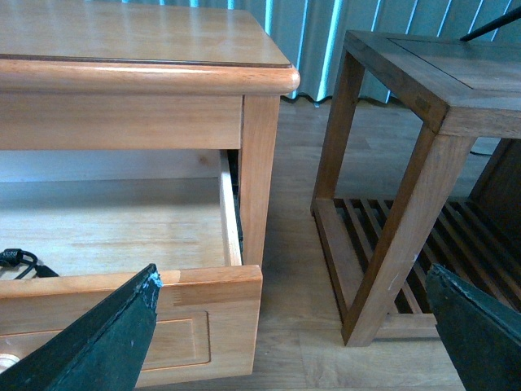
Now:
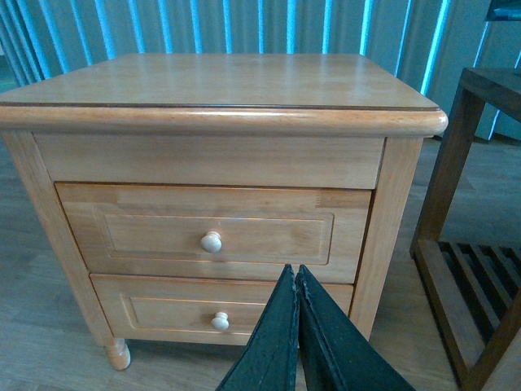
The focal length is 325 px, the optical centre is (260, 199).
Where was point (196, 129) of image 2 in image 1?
[25, 85]
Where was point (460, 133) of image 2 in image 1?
[345, 96]
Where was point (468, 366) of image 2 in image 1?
[348, 305]
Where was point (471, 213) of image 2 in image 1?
[367, 171]
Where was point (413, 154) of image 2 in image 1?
[272, 112]
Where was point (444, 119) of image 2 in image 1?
[295, 76]
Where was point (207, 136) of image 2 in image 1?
[43, 94]
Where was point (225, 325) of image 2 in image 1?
hidden
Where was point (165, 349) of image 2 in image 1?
hidden
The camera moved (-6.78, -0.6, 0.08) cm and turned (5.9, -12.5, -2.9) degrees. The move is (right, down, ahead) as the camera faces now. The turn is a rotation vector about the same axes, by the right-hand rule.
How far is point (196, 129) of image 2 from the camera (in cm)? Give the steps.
In image 1: (25, 85)
Lens distortion: small
With the camera's turn undone = (25, 85) rotated by (-5.9, 12.5, 2.9) degrees = (129, 124)
Parallax in x = 129 − 196 = -67 px
Pixels from centre = 129 − 260 = -131 px
Depth = (focal length × move right − pixels from centre × move ahead) ÷ parallax = (325 × (-6.78) − (-131) × 0.08) ÷ (-67) = (-2203.5 − (-10.48)) ÷ (-67) = -2193.02 ÷ (-67) = 32.7 cm
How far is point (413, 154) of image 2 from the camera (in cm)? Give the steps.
In image 1: (272, 112)
Lens distortion: small
With the camera's turn undone = (272, 112) rotated by (-5.9, 12.5, 2.9) degrees = (347, 147)
Parallax in x = 347 − 413 = -66 px
Pixels from centre = 347 − 260 = 87 px
Depth = (focal length × move right − pixels from centre × move ahead) ÷ parallax = (325 × (-6.78) − 87 × 0.08) ÷ (-66) = (-2203.5 − 6.96) ÷ (-66) = -2210.46 ÷ (-66) = 33.5 cm
